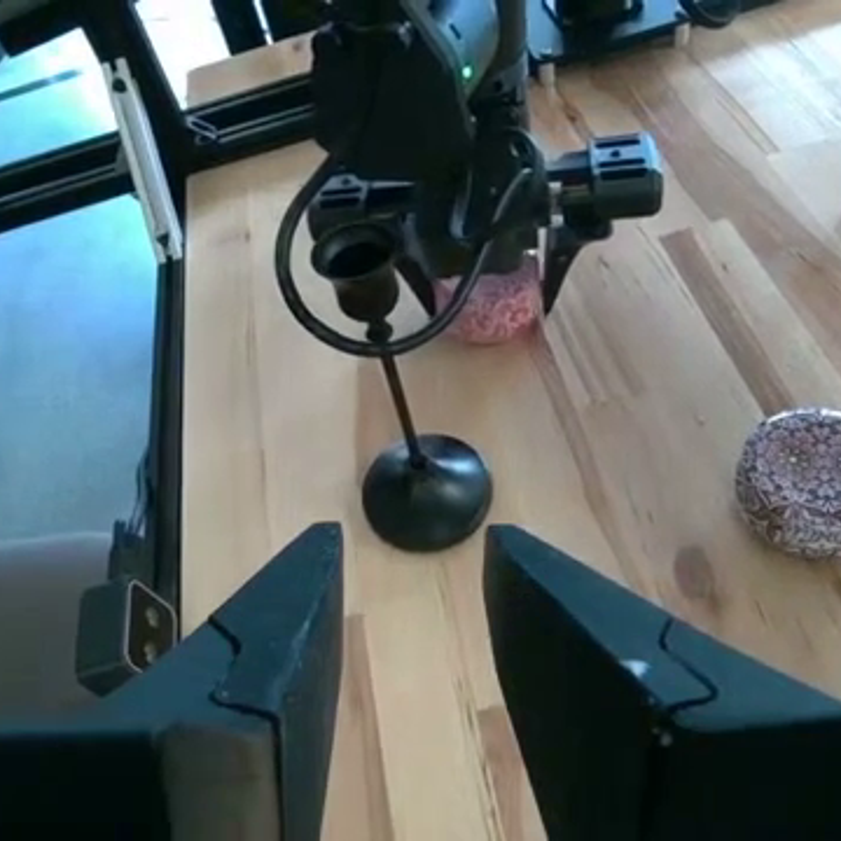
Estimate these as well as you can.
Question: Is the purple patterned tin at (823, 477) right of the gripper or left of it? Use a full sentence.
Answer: To grasp the purple patterned tin at (823, 477), the jaws have to slide right.

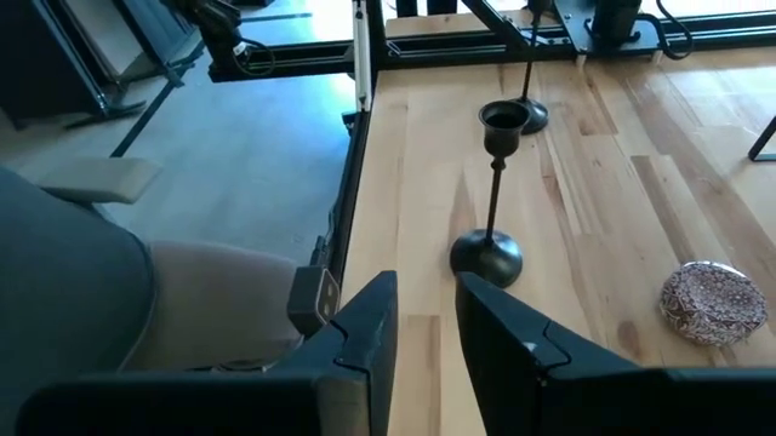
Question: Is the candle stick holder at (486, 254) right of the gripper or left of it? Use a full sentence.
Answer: To grasp the candle stick holder at (486, 254), the jaws have to slide right.

